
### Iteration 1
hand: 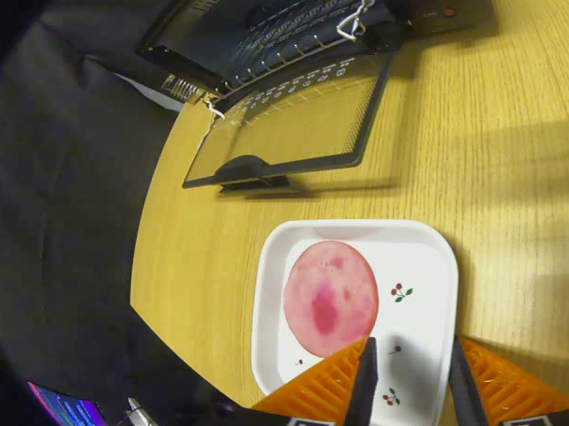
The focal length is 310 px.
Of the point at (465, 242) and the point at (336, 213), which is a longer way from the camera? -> the point at (336, 213)
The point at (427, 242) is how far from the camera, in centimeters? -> 14.9 centimetres
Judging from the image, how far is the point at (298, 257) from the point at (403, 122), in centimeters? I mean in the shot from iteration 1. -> 13.4 centimetres
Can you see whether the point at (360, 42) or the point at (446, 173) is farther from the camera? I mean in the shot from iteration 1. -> the point at (360, 42)

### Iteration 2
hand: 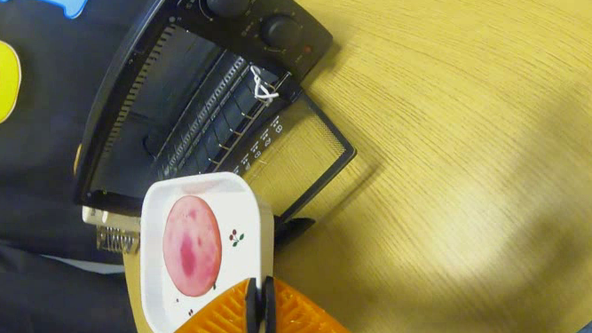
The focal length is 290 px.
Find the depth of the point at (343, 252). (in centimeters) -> 24.5 centimetres
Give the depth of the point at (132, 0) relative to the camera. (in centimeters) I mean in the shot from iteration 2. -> 48.3 centimetres
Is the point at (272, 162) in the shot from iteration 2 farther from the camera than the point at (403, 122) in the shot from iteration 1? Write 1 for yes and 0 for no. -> 1
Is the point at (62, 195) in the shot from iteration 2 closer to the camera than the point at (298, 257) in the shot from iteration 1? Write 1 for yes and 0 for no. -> 0
